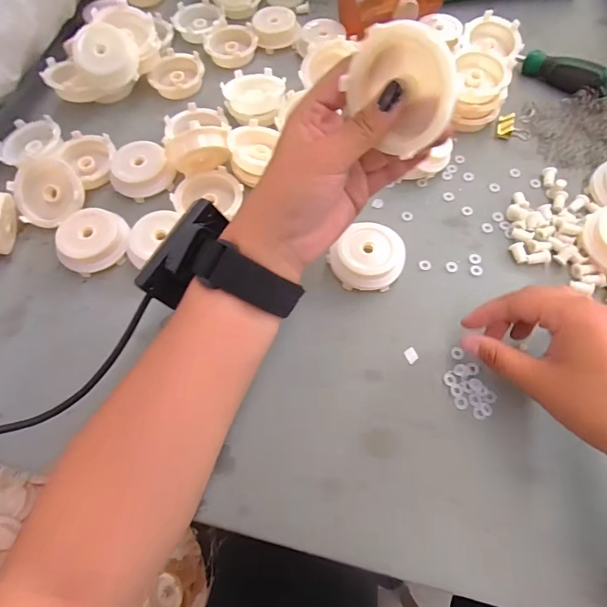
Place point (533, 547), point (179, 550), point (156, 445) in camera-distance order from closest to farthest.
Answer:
1. point (156, 445)
2. point (533, 547)
3. point (179, 550)

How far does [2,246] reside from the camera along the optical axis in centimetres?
31.2

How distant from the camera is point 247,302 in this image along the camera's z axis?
0.729 ft

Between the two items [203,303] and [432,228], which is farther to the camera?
[432,228]

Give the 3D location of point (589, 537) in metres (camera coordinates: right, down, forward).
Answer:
(0.172, 0.141, 0.232)

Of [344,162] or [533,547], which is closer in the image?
[344,162]

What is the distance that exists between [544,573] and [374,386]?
0.142 meters

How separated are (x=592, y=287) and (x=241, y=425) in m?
0.283

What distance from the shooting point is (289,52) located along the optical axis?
0.436m

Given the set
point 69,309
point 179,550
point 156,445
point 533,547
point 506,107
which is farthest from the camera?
point 179,550

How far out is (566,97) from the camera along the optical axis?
1.265 ft

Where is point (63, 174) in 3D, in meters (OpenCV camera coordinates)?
(-0.204, -0.110, 0.328)

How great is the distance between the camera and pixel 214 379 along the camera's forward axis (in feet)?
0.703

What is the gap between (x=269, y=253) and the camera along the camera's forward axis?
21.9cm

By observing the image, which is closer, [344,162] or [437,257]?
[344,162]

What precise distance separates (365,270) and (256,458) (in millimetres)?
157

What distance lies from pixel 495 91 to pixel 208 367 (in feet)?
1.142

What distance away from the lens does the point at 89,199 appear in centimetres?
34.1

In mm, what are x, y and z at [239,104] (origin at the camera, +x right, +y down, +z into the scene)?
(-61, -192, 371)

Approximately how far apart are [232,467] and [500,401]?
0.188 meters

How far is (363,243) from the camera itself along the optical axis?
0.303 m

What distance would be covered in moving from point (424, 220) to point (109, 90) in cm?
32.3

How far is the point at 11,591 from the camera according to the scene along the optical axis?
0.177 meters
